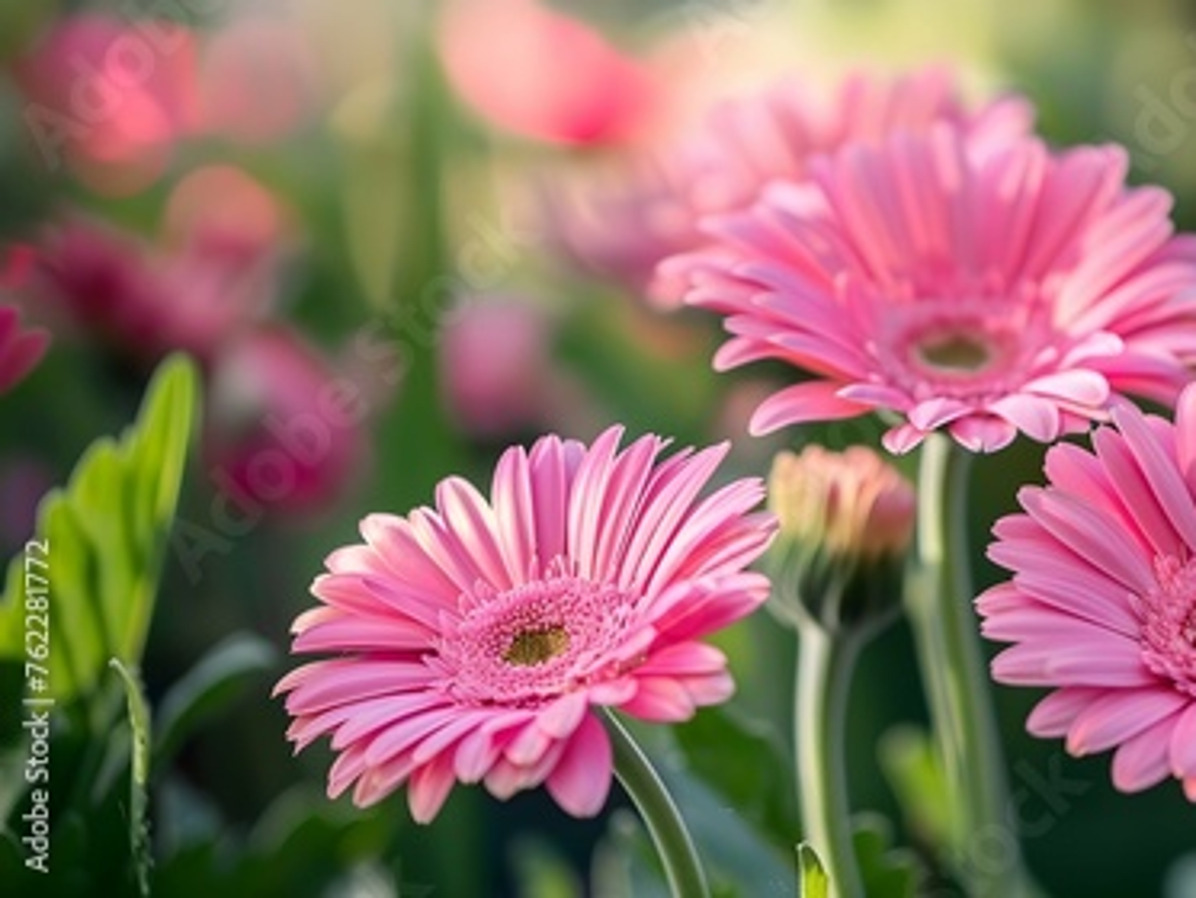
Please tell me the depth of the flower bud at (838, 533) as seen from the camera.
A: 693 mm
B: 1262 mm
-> A
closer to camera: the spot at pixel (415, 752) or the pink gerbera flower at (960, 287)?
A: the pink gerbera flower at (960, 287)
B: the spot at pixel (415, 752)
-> B
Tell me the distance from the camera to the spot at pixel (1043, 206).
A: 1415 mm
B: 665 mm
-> B
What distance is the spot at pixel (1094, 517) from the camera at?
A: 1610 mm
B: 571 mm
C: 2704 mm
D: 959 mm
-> B
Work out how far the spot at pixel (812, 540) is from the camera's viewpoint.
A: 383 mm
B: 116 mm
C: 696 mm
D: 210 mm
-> C
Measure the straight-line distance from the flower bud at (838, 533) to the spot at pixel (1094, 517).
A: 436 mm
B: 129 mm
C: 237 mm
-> B
